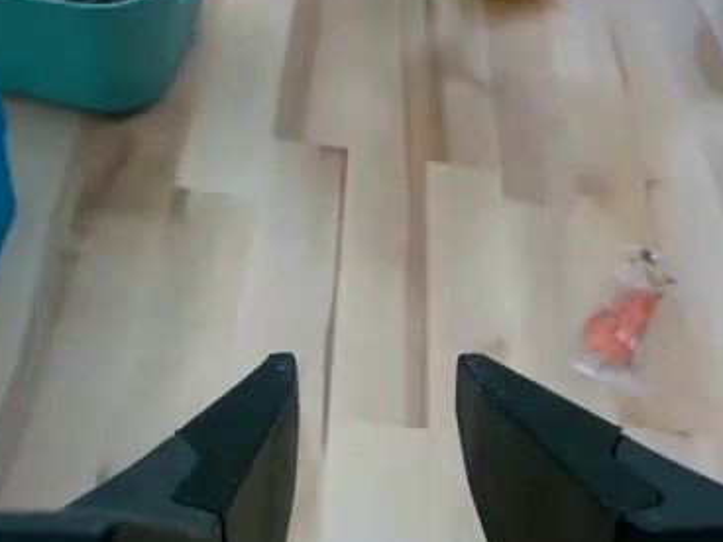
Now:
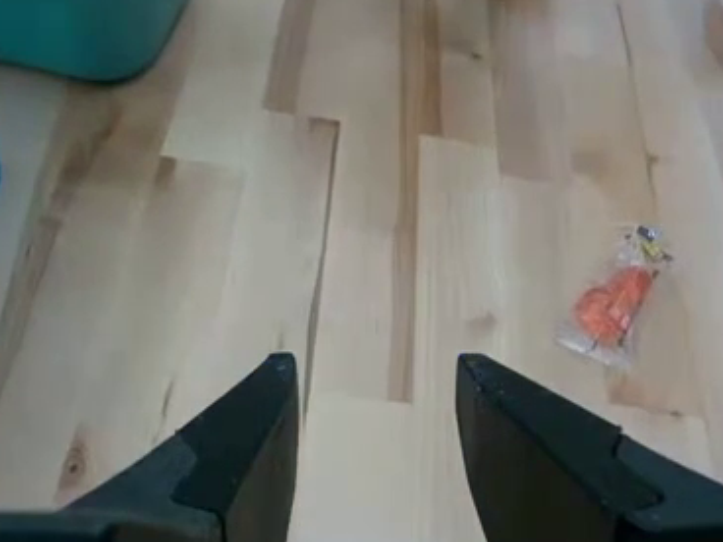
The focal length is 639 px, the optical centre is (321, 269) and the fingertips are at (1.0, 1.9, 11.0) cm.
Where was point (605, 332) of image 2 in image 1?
[613, 354]
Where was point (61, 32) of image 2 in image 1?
[75, 67]
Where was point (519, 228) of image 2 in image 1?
[526, 253]
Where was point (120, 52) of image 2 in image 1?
[133, 85]
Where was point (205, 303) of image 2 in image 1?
[222, 332]
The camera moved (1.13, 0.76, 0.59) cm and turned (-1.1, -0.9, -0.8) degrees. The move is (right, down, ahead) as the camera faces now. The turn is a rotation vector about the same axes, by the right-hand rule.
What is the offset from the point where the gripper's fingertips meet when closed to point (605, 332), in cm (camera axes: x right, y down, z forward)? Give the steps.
In image 1: (613, 354)
Lens distortion: small
With the camera's turn undone = (613, 354) rotated by (1.1, 0.9, 0.8) degrees = (623, 346)
Parallax in x = 623 - 605 = 18 px
Pixels from centre = 623 - 321 = 302 px
Depth = (focal length * move right - pixels from centre * move ahead) / parallax = (639 * 1.13 - 302 * 0.59) / 18 = (722.07 - 178.18) / 18 = 543.89 / 18 = 30.2 cm
Right of the camera = (x - centre x) * depth / focal length = (605 - 321) * 30.2 / 639 = 13.4 cm
Down from the camera = (y - centre y) * depth / focal length = (332 - 269) * 30.2 / 639 = 3.0 cm
From the fingertips = (right, down, depth) - fingertips = (13.4, 3.0, 30.2) - (1.0, 1.9, 11.0) = (12.4, 1.1, 19.2) cm
Is that point where the fingertips would close? no
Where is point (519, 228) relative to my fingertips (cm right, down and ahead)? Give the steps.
In image 1: (526, 253)
Lens distortion: small
With the camera's turn undone = (526, 253) rotated by (1.1, 0.9, 0.8) degrees = (538, 244)
Parallax in x = 538 - 519 = 19 px
Pixels from centre = 538 - 321 = 217 px
Depth = (focal length * move right - pixels from centre * move ahead) / parallax = (639 * 1.13 - 217 * 0.59) / 19 = (722.07 - 128.03) / 19 = 594.04 / 19 = 31.3 cm
Right of the camera = (x - centre x) * depth / focal length = (519 - 321) * 31.3 / 639 = 9.7 cm
Down from the camera = (y - centre y) * depth / focal length = (228 - 269) * 31.3 / 639 = -2.0 cm
From the fingertips = (right, down, depth) - fingertips = (9.7, -2.0, 31.3) - (1.0, 1.9, 11.0) = (8.7, -3.9, 20.3) cm
Is that point where the fingertips would close? no
